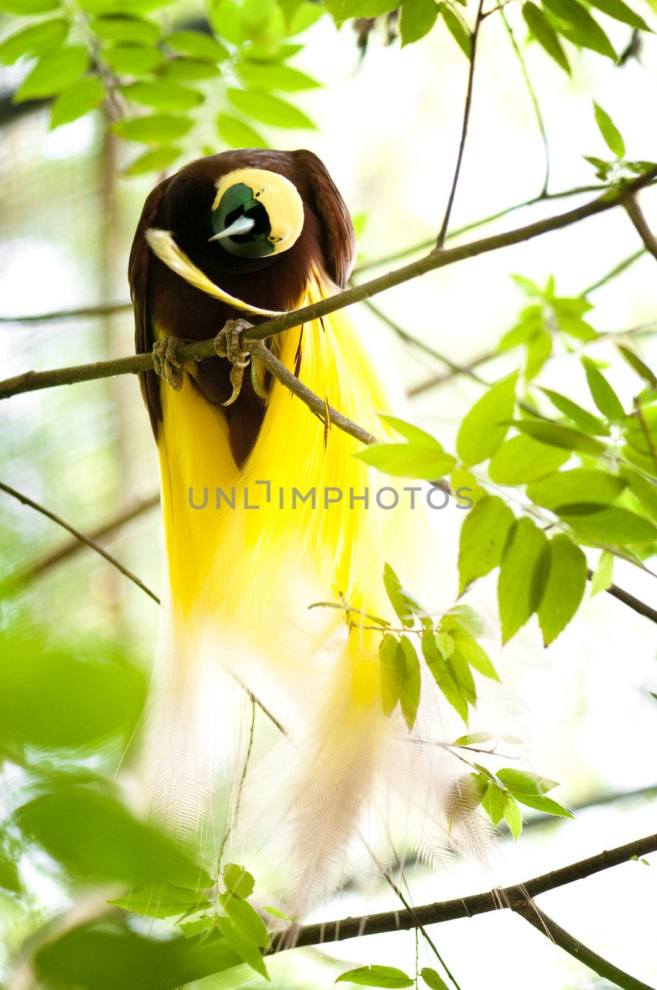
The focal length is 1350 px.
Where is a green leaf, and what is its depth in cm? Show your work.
Position in the image: (105, 841)
Endpoints: (22, 807), (210, 882)
Size in the image = √((210 - 22)² + (882 - 807)²) = 202 px
True size ≈ 9.0 cm
Depth = focal length × true size / size in the image = 1350 × 9.0 / 202 = 60.1 cm
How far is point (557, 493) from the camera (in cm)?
81.7
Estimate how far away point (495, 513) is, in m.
0.827
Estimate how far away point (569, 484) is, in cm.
81.6
